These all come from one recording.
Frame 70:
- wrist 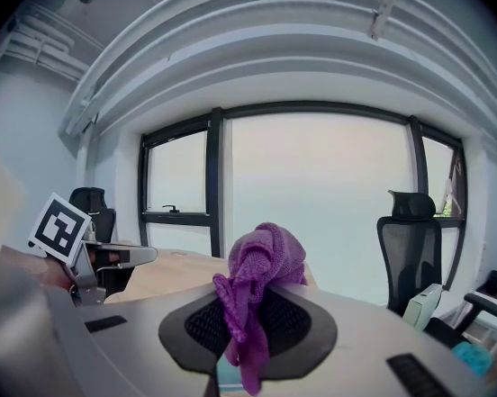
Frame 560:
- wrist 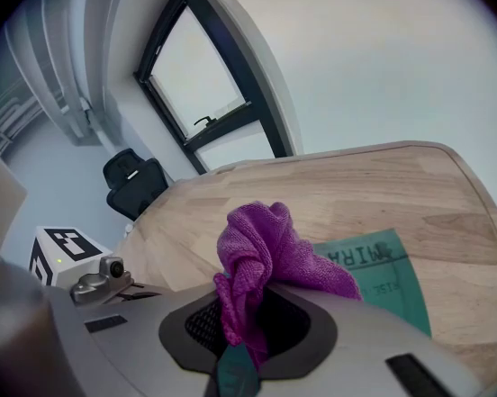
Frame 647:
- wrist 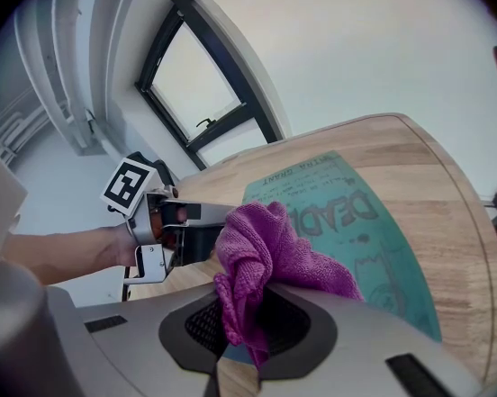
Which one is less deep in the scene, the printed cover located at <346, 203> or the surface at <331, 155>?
the printed cover located at <346, 203>
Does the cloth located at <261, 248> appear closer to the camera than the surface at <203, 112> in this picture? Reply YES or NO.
YES
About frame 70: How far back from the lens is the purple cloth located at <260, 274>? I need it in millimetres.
83 mm
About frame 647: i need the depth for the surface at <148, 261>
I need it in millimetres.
134 mm
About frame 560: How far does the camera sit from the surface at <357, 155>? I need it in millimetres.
239 mm
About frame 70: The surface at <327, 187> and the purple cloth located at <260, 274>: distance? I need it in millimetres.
970 mm
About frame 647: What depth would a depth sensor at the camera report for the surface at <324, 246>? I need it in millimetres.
105 mm
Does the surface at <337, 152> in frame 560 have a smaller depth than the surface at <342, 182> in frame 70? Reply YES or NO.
YES
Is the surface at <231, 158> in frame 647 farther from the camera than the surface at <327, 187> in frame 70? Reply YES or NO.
NO
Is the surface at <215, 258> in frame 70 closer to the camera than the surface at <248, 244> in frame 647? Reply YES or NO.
NO
